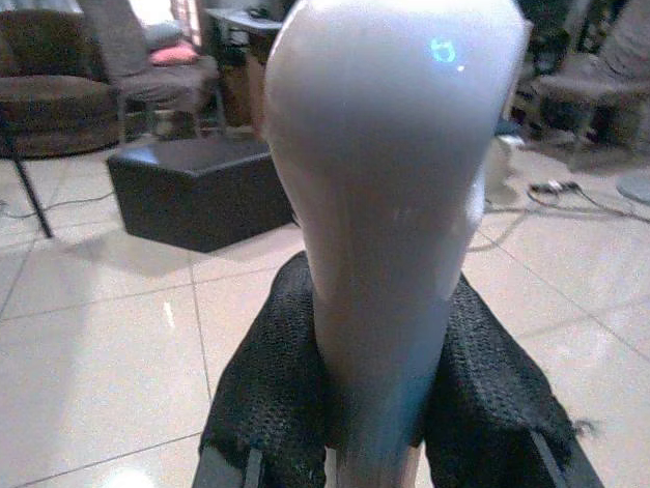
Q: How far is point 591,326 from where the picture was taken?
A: 1087 millimeters.
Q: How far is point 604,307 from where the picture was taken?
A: 1148 millimeters.
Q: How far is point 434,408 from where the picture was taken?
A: 66 millimeters.
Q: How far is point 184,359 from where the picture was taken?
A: 994 millimeters.
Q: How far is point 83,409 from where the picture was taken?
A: 888 millimeters.
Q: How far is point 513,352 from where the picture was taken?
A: 64 millimeters.
